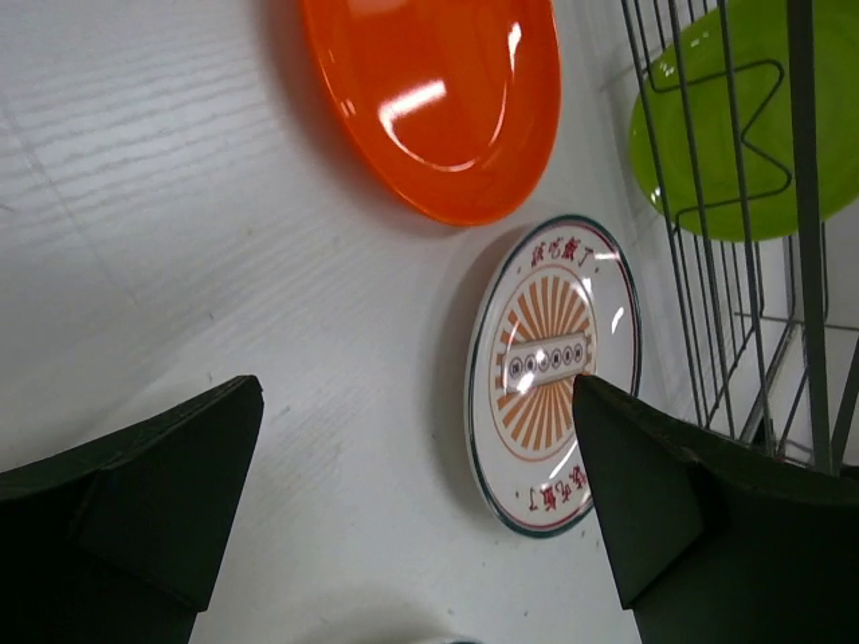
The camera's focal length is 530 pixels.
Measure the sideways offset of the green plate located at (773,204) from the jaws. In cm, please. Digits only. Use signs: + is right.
22.7
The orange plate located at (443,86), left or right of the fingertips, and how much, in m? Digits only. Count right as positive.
0.011
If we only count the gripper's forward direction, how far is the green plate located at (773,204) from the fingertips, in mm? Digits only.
193
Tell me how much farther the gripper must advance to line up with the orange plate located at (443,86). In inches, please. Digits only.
5.7
